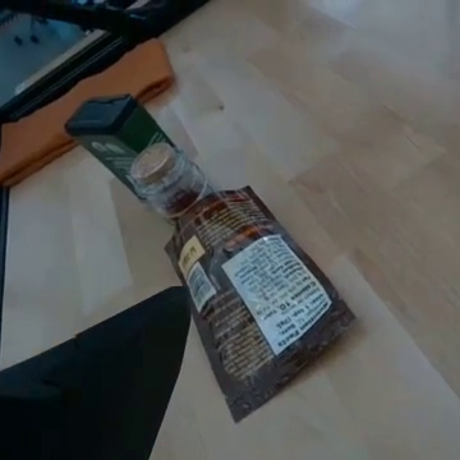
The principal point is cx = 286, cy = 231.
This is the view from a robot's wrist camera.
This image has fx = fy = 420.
(1) Tell me where the jar is, measured from the fingertips: x, y, z in millimetres, camera axes x right, y down, z forward.
Solution: [-84, -50, 144]
(2) I need the 3D location of the packet in the camera's coordinate frame (x right, y down, z forward). What is it in millimetres?
Solution: [-10, 43, 228]
